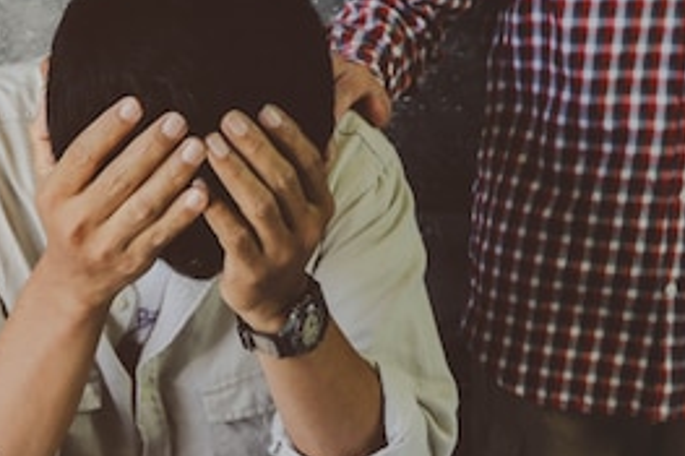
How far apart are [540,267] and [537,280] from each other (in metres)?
0.02

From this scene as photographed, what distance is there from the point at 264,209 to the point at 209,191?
0.05 metres

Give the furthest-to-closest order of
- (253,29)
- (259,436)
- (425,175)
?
(425,175) → (259,436) → (253,29)

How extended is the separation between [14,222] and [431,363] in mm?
469

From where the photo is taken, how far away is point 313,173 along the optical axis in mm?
1121

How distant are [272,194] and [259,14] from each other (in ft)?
0.52

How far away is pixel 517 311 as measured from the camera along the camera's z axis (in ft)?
6.21

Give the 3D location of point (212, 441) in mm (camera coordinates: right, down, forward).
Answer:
(-146, 240, 1422)

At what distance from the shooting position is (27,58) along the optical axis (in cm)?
205

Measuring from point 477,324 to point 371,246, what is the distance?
0.60 metres

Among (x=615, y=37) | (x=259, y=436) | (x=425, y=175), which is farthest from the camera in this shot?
(x=425, y=175)

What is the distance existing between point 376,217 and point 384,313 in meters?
0.11

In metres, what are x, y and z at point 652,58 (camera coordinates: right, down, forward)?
(0.41, -0.22, 1.79)

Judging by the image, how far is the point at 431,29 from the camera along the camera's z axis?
1859 millimetres

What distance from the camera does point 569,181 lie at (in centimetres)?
184

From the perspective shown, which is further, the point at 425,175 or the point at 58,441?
the point at 425,175

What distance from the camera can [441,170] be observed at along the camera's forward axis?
7.02ft

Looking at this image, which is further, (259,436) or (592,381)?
(592,381)

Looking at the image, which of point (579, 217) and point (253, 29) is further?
point (579, 217)

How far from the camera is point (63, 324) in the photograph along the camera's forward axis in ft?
3.72

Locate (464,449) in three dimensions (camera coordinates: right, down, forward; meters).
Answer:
(0.21, 0.38, 2.19)

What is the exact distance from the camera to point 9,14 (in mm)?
2019

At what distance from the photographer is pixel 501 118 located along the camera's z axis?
190cm
